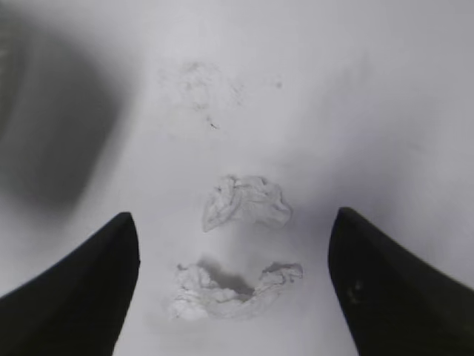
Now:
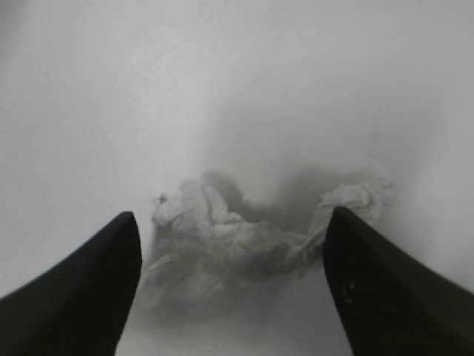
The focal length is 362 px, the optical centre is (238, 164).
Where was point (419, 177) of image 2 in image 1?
[326, 282]
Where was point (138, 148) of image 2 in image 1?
[183, 251]
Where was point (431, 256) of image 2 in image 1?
[330, 324]
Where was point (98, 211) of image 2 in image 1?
[160, 280]
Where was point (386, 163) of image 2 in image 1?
[309, 273]
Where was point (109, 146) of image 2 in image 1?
[169, 249]
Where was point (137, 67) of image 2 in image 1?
[187, 213]
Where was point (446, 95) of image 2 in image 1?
hidden
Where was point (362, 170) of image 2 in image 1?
[296, 276]
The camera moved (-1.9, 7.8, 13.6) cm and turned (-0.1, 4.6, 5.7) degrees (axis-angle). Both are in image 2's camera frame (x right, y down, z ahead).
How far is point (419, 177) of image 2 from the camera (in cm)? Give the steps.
Match in image 1: (326, 282)
Lens distortion: small
With the camera's turn undone = (326, 282) rotated by (0.1, -4.6, -5.7) degrees = (307, 272)
Disparity in x = 307 − 419 = -112 px
Pixels from centre = 307 − 238 = 69 px
Depth = (focal length × move right − pixels from centre × move ahead) / disparity = (362 × (-1.9) − 69 × 13.6) / (-112) = (-687.8 − 938.4) / (-112) = -1626.2 / (-112) = 14.5 cm
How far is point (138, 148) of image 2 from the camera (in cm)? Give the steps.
Match in image 1: (183, 251)
Lens distortion: small
With the camera's turn undone = (183, 251) rotated by (0.1, -4.6, -5.7) degrees = (162, 258)
Disparity in y = 258 − 148 = 110 px
Pixels from centre = 258 − 164 = 94 px
Depth = (focal length × move down − pixels from centre × move ahead) / disparity = (362 × 7.8 − 94 × 13.6) / 110 = (2823.6 − 1278.4) / 110 = 1545.2 / 110 = 14.0 cm
